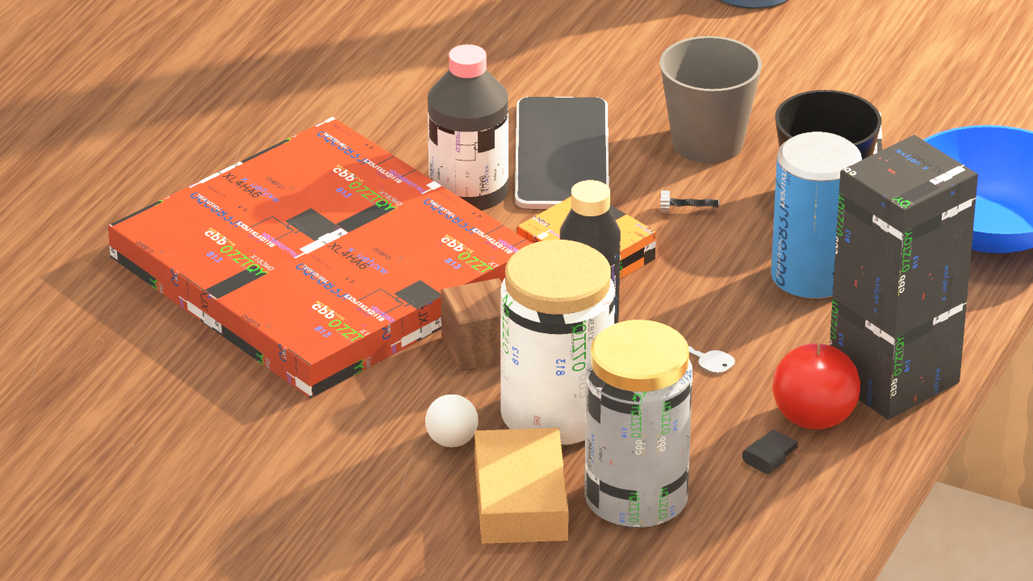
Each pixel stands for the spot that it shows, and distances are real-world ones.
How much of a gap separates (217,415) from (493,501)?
255mm

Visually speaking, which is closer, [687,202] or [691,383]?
[691,383]

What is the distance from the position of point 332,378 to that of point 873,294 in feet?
1.383

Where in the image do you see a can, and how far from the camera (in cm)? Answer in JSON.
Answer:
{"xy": [808, 212], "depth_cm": 293.4}

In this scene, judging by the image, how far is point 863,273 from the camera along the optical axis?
2815 millimetres

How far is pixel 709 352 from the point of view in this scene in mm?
2926

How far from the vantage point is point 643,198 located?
3.102m

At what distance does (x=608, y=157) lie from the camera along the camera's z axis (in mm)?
3139

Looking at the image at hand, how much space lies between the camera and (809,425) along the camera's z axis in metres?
2.832

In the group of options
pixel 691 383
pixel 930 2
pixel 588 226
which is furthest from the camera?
pixel 930 2

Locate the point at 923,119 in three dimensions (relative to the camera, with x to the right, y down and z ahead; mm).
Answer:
(347, -146, 3199)

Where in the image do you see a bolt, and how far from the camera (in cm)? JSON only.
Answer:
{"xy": [683, 202], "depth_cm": 307.7}

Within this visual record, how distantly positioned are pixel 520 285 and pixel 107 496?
0.345 metres

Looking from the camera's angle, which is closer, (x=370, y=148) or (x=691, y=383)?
(x=691, y=383)

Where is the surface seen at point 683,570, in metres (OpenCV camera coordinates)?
(0.121, 0.203, 2.718)

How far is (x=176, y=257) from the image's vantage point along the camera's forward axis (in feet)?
9.765

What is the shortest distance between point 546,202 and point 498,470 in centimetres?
38.2

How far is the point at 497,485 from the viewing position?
108.27 inches

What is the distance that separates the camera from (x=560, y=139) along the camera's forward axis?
10.362ft
